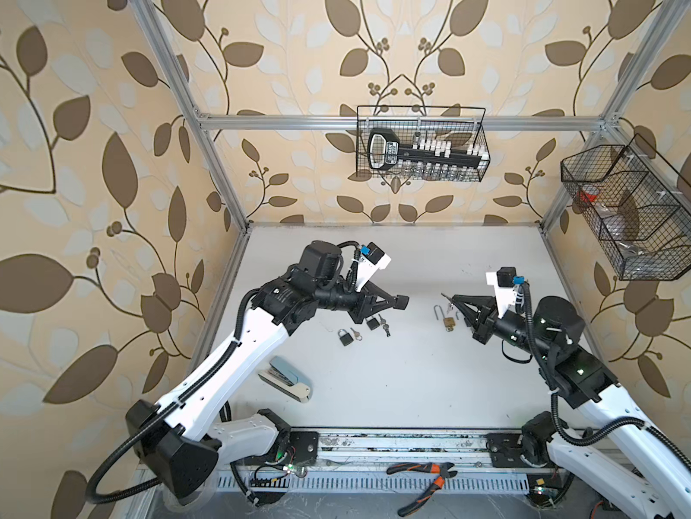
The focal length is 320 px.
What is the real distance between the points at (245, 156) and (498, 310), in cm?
90.6
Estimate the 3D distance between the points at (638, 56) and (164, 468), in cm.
125.6
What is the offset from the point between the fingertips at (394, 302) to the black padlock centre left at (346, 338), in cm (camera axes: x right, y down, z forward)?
-12.4, 14.3, 26.4
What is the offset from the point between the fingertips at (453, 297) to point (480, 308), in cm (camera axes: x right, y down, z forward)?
3.9, 1.5, -5.4
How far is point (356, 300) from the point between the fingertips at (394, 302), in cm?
10.4
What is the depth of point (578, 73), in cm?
84.5
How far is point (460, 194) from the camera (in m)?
1.165
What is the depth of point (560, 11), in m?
0.748
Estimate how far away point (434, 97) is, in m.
0.894
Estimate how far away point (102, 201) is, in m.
0.651
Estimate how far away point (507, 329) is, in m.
0.588
